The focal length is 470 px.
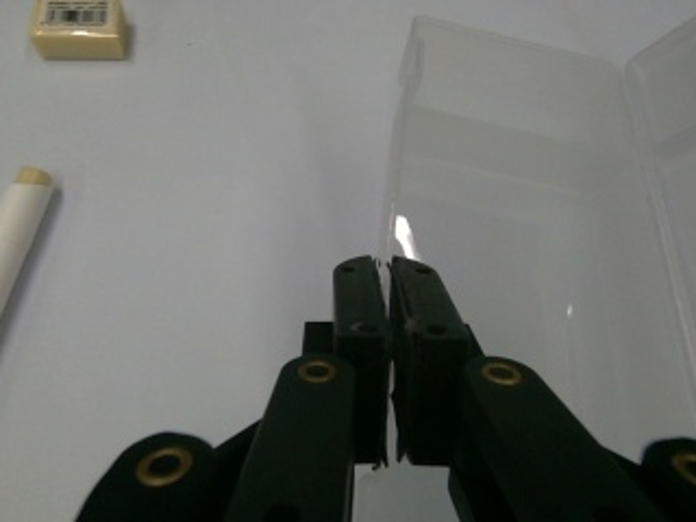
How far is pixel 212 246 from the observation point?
0.165 meters

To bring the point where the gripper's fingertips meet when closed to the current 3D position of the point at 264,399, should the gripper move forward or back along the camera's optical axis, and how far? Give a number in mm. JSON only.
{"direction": "forward", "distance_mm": 34}

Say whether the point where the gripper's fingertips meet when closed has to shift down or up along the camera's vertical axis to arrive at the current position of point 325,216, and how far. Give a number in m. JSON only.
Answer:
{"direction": "up", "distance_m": 0.025}

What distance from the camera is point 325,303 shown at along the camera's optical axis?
0.533ft

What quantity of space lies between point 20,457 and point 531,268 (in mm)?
182

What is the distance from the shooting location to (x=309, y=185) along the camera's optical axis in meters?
0.181

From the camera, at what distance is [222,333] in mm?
153

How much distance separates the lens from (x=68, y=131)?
176mm

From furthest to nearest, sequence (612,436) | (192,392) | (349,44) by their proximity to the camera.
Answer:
1. (349,44)
2. (612,436)
3. (192,392)

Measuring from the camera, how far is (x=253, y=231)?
0.170 meters

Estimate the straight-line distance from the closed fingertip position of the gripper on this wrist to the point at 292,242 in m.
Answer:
0.065

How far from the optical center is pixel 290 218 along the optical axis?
174 mm

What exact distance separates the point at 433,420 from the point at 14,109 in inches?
7.58

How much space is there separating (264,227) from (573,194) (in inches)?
5.15

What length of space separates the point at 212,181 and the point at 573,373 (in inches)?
5.90

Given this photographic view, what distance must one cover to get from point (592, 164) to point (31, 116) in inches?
9.12

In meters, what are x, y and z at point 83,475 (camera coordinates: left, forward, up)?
(0.075, 0.130, -0.061)

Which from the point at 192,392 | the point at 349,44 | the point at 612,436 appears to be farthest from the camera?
the point at 349,44

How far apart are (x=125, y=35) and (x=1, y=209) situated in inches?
3.57

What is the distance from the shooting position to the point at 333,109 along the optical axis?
19.8cm

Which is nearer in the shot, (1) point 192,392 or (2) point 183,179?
(1) point 192,392

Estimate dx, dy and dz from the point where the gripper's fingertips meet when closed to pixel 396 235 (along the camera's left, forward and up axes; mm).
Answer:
(-13, 68, 18)

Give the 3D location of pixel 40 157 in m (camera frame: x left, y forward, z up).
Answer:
(0.113, 0.169, 0.038)

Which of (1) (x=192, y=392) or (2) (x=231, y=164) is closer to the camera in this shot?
(1) (x=192, y=392)

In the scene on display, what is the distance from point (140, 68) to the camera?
193 millimetres

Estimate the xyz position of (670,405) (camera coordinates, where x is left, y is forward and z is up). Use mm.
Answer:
(-116, 172, -52)

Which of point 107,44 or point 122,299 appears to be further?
point 107,44
